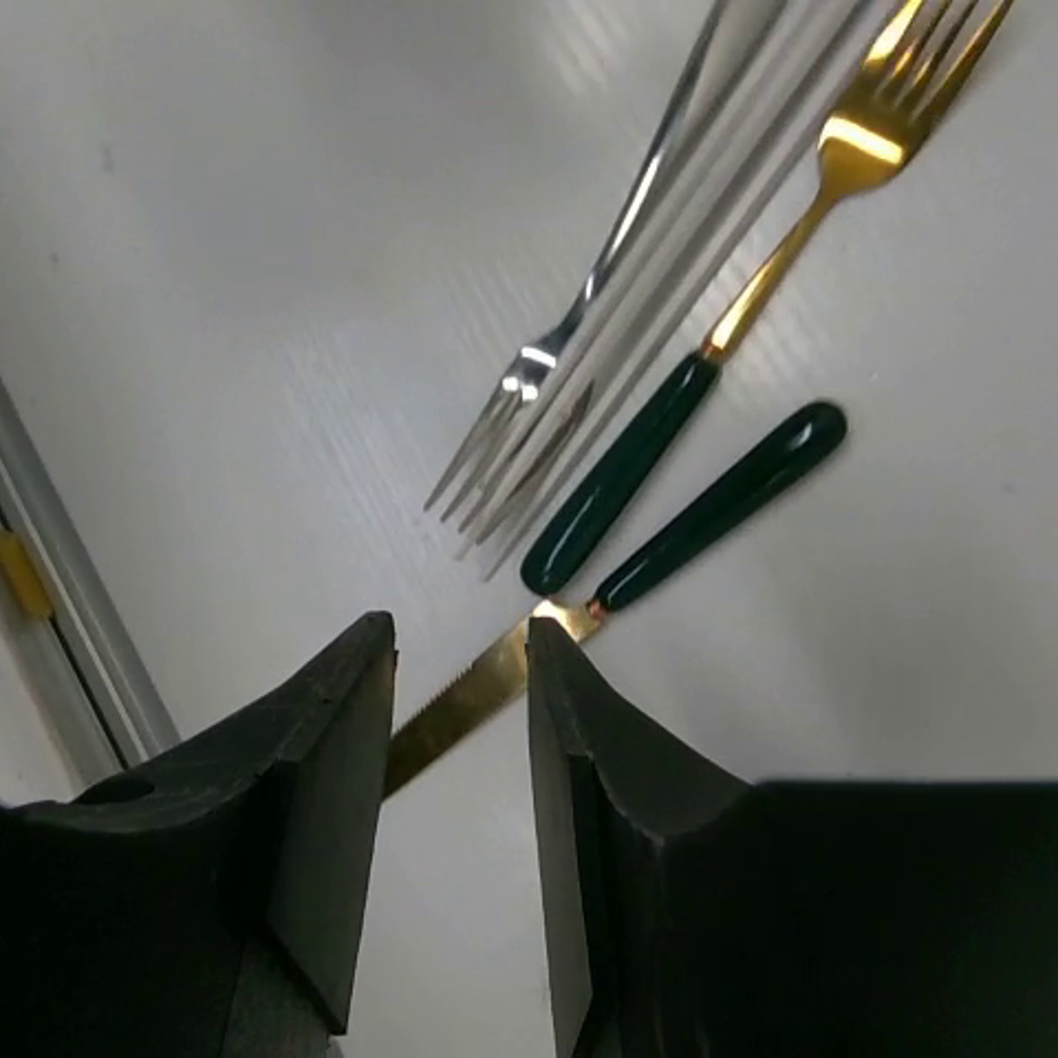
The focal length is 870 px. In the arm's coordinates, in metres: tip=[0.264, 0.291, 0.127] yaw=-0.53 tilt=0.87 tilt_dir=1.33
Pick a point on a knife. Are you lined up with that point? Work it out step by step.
Knife: pixel (715, 519)
Going straight down, the gripper lands at: (595, 570)
Error right in the picture ~ 0.035 m
Error up in the picture ~ 0.016 m
Picture right, in the arm's axes = (cos(yaw), sin(yaw)) = (cos(-0.53), sin(-0.53)) = (0.863, -0.506)
Picture up, in the arm's axes = (-sin(yaw), cos(yaw)) = (0.506, 0.863)
Move = error right * picture right + error up * picture up = 0.035 * (0.863, -0.506) + 0.016 * (0.506, 0.863) = (0.038, -0.004) m
Target = tip + move = (0.264, 0.291) + (0.038, -0.004) = (0.302, 0.287) m
Length of the move = sqrt(0.038**2 + (-0.004)**2) = 0.038 m
Lined up (within 0.02 m)? 0.038 >= 0.02, so no
